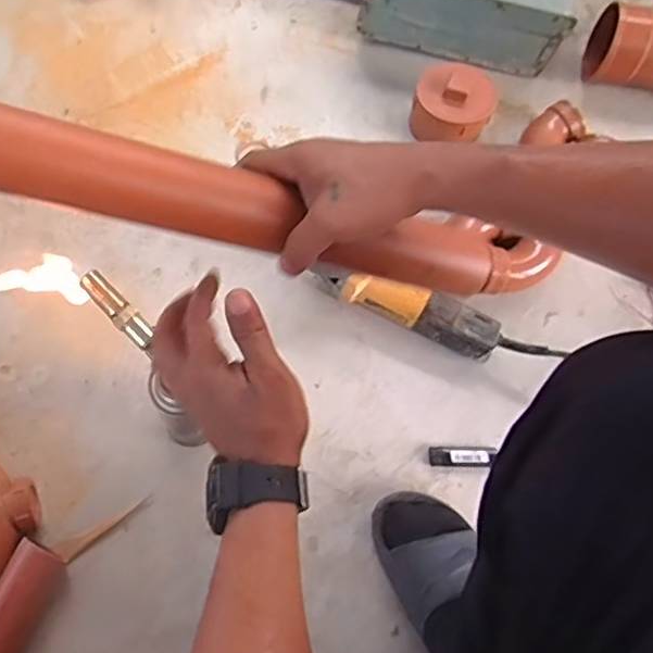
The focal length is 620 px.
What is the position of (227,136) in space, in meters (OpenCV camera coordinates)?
(-0.155, -0.294, 0.919)

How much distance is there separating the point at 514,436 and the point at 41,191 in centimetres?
34.1

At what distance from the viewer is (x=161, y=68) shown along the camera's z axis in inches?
37.61

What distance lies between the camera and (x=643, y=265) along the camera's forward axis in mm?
396

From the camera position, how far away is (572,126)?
2.950ft

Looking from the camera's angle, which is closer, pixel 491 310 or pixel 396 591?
pixel 396 591

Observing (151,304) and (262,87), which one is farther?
(262,87)

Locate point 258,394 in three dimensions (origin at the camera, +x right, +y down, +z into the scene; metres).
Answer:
(-0.046, 0.042, 0.391)

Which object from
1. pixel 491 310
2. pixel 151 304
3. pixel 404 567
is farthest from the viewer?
pixel 491 310

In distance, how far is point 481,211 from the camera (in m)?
0.407

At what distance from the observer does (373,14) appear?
0.946 meters

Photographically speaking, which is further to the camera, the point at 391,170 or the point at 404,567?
the point at 404,567

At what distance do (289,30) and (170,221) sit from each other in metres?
0.734

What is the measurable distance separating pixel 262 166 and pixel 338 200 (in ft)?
0.222

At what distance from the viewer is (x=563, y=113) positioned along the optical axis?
0.899 metres

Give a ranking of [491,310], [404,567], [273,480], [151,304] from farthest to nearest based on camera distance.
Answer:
[491,310] > [151,304] > [404,567] > [273,480]

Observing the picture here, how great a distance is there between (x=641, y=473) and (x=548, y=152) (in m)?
0.189

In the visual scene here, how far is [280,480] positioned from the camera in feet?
1.308

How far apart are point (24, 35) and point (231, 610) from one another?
3.288ft

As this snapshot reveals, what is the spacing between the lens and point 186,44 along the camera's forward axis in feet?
3.215

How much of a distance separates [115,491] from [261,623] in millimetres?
423

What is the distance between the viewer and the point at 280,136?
3.040ft

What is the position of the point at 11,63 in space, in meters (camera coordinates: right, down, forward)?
(-0.530, -0.444, 0.926)
